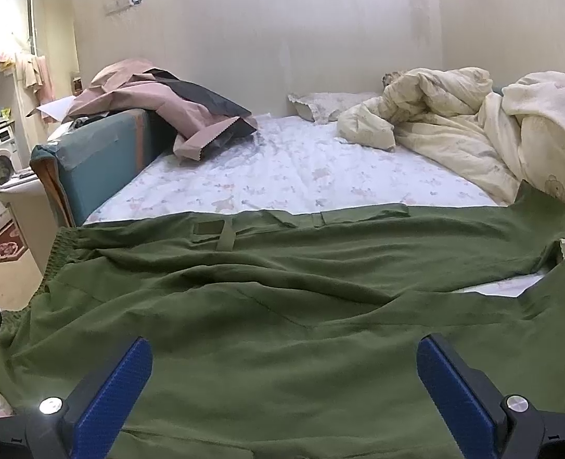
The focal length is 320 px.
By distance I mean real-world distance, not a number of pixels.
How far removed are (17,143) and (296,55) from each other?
100.05 inches

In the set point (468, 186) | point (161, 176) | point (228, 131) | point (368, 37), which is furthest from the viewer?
point (368, 37)

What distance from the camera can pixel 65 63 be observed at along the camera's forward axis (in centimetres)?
254.8

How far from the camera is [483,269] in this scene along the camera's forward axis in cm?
39.0

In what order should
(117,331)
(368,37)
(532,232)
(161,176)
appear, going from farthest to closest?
1. (368,37)
2. (161,176)
3. (532,232)
4. (117,331)

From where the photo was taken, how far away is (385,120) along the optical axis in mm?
1022

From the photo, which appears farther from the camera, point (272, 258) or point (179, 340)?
point (272, 258)

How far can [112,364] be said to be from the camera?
0.08 m

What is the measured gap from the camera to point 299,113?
5.110ft

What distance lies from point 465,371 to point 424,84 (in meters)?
1.05

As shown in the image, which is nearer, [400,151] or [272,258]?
[272,258]

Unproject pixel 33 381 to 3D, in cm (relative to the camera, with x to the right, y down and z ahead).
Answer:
(-28.4, 16.8, 25.1)

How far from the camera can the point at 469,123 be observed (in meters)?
0.82

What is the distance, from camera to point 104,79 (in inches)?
50.21

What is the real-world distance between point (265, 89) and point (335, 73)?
1.281 feet

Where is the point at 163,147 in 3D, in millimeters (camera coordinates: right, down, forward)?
(-451, -313, 1132)

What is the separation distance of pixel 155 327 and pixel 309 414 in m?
0.20

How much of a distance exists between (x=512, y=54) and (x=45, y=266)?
2006mm

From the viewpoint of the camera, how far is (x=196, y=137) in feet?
3.06

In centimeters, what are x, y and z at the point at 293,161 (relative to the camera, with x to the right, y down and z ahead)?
(3.2, -19.6, 91.0)

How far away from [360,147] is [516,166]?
1.718 feet

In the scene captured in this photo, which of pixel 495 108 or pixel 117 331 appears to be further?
pixel 495 108

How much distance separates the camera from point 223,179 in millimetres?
812
